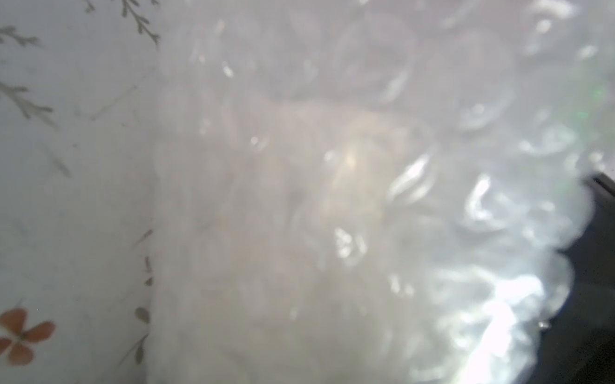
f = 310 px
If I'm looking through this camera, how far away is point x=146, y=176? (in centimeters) Around 8.8cm.
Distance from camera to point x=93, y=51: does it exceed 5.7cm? yes
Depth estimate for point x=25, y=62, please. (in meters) Depth: 0.066m.
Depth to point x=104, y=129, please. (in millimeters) It's roughly 78mm from the lens.
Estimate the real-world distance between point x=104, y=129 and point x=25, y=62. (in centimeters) 1.9cm
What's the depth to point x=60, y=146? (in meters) Looks like 0.071m.
